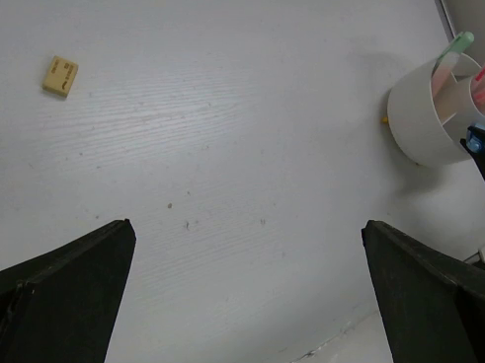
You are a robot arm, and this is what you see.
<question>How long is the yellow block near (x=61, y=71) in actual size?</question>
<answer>It's 3.4 centimetres long.</answer>
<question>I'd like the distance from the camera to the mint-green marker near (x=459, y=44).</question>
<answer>The camera is 47.2 centimetres from the mint-green marker near (x=459, y=44).</answer>
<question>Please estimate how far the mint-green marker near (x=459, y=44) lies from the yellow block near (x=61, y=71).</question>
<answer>About 45.1 centimetres apart.</answer>
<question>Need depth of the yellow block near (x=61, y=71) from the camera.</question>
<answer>36.2 centimetres or so.</answer>
